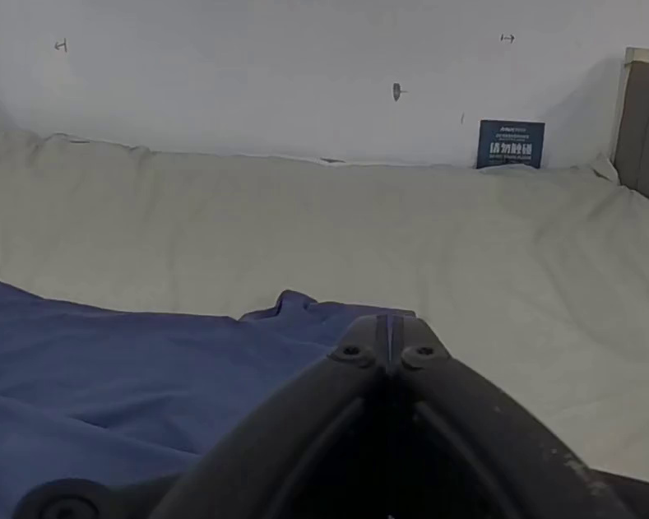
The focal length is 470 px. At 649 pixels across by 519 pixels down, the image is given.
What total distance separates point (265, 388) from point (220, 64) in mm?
905

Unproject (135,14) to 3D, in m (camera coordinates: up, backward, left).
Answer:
(0.604, -1.062, 0.527)

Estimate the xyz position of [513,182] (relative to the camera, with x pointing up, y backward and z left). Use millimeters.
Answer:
(159, -971, -419)

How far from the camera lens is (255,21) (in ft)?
3.40

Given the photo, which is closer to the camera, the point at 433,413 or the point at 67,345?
the point at 433,413

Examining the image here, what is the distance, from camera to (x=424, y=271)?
664 mm

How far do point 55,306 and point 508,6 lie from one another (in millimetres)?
1103

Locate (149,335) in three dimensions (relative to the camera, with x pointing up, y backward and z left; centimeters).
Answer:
(-9.5, -52.2, 19.9)

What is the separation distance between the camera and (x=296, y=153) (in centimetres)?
118.9

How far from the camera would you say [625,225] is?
0.73 metres

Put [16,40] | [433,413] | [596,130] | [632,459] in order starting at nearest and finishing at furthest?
[433,413], [632,459], [596,130], [16,40]

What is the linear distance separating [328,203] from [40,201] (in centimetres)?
56.5

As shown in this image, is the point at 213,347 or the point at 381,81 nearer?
the point at 213,347

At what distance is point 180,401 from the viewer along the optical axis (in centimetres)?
44.5

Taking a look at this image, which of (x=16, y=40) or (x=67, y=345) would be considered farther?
(x=16, y=40)

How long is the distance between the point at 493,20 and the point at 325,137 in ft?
1.70

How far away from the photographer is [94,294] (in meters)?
0.59

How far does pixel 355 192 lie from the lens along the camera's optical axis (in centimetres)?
94.3

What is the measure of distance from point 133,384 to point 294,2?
0.93 meters

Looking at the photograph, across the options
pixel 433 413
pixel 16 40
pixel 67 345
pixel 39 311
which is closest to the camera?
pixel 433 413

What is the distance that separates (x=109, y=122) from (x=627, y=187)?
4.434ft

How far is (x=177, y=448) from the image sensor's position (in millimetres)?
403

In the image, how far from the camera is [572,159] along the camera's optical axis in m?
1.11
